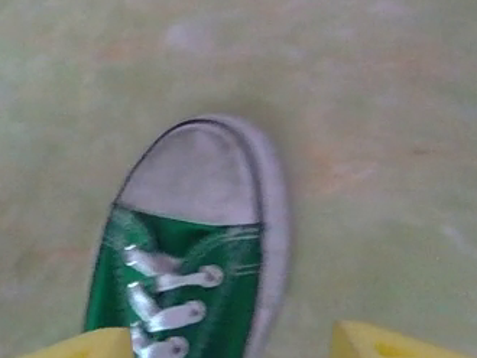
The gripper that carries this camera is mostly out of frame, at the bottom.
Prompt: How far apart sideways are the gripper tips and the shoe near column 188, row 283, and in what direction?
Response: left 16 mm

Prompt: How much do the fingers need to go left or right to get in line with the white toe cap near column 195, row 175?
Response: left 13 mm

Prompt: If I'm looking through this camera, how far away is the white toe cap near column 195, row 175?
Response: around 260 mm

